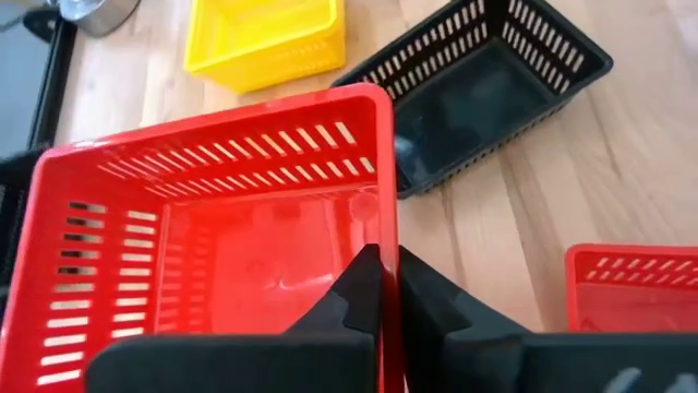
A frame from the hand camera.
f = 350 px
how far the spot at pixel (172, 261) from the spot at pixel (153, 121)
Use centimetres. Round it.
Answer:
roughly 30 centimetres
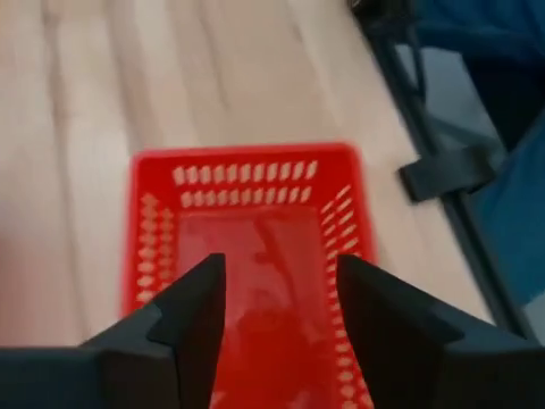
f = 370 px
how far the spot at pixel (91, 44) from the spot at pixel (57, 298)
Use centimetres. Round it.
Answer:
roughly 19 centimetres
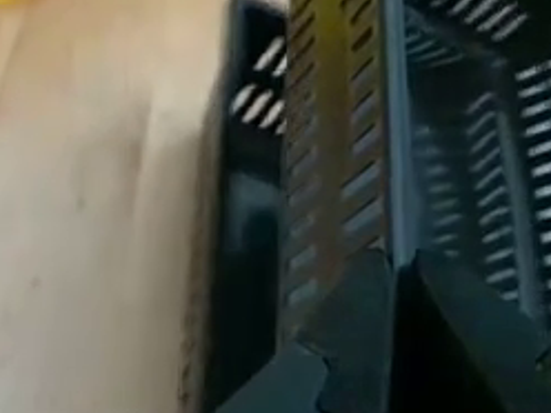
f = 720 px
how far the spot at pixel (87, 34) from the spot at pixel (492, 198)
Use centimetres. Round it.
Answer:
roughly 14 centimetres
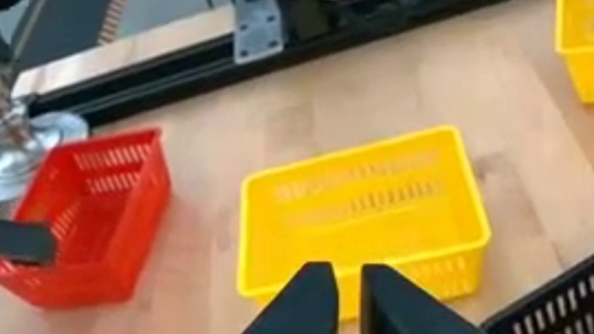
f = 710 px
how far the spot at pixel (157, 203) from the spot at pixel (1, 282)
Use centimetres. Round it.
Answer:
roughly 13 centimetres
